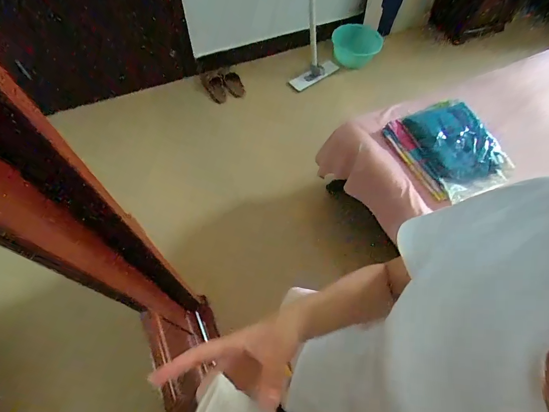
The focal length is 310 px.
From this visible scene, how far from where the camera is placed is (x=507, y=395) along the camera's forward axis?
1.729ft

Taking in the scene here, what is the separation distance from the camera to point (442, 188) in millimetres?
1003

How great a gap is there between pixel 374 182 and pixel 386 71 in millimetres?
382

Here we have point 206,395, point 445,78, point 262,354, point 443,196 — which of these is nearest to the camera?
point 206,395

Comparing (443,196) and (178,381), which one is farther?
(443,196)

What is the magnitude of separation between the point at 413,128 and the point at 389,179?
0.220 m

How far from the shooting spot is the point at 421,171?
1025mm

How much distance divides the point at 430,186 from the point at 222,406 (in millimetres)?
961

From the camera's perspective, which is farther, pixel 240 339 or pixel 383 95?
pixel 383 95

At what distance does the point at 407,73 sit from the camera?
42.78 inches

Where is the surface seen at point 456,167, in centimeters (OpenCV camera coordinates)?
(59.2, -12.6, 101.6)

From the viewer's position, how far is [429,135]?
3.460 ft

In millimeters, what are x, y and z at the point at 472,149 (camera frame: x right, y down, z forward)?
(656, -188, 1036)

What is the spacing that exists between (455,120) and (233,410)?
113.8 centimetres

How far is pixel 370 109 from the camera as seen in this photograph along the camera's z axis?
130.1 cm

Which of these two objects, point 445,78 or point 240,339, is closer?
point 240,339

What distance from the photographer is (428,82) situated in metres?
1.199

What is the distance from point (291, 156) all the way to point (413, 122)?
503 millimetres

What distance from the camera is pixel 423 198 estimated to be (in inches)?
39.59

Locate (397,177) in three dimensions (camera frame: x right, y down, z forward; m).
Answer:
(0.402, -0.094, 1.018)

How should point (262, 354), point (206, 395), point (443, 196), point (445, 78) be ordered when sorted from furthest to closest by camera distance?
point (445, 78) → point (443, 196) → point (262, 354) → point (206, 395)

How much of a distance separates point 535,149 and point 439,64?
0.454m

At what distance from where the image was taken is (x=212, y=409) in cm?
24.2
